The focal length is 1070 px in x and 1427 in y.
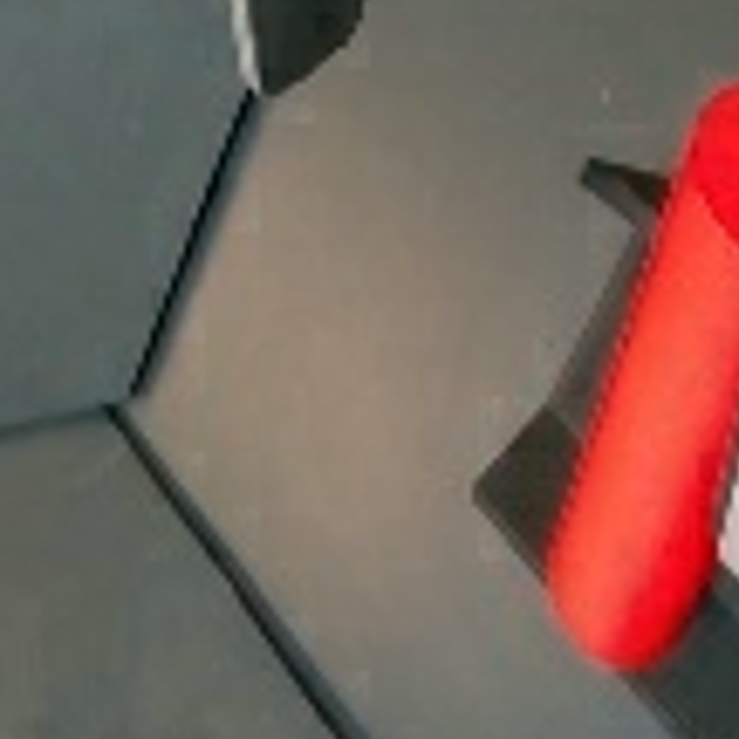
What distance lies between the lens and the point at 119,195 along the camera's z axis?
0.483 m

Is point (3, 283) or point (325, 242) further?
point (3, 283)

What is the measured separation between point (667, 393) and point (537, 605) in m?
0.157

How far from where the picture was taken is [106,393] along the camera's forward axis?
0.518 meters

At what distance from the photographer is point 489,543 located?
1.384ft

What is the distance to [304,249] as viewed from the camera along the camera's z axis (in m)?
0.466

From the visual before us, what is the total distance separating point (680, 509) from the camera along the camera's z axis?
11.34 inches

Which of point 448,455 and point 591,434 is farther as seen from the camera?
point 448,455

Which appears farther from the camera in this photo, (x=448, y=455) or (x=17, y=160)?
(x=17, y=160)

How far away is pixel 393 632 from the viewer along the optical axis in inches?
17.72

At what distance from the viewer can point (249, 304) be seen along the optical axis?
0.484m

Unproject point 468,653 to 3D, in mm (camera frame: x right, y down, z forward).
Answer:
(41, 87, 430)

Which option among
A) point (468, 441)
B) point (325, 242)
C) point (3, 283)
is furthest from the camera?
point (3, 283)

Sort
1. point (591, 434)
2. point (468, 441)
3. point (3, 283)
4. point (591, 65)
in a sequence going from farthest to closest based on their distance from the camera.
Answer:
point (3, 283), point (468, 441), point (591, 65), point (591, 434)

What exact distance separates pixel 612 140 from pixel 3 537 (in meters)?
0.309

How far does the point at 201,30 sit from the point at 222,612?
0.190 metres

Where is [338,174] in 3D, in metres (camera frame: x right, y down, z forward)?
(-0.012, -0.061, 0.454)

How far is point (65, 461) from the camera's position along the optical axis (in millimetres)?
522

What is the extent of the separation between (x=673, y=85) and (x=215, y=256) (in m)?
0.217

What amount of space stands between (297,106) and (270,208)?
0.117 ft

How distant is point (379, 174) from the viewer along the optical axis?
1.450ft

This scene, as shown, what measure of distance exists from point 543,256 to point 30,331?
9.62 inches

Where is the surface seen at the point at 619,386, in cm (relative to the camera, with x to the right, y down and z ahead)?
(6.9, 0.4, 29.2)
